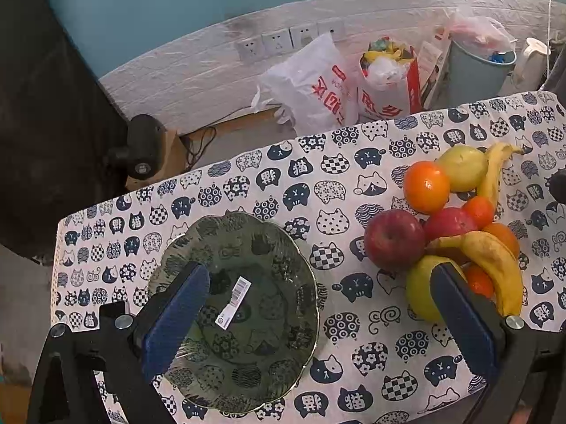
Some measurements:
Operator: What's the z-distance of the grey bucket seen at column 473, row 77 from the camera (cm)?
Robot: 72.9 centimeters.
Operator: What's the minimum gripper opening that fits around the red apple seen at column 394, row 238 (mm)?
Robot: 66 millimeters.
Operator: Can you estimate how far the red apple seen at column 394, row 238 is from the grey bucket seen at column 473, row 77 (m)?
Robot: 0.740 meters.
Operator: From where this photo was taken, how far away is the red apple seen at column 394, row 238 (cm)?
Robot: 27.7 centimeters.
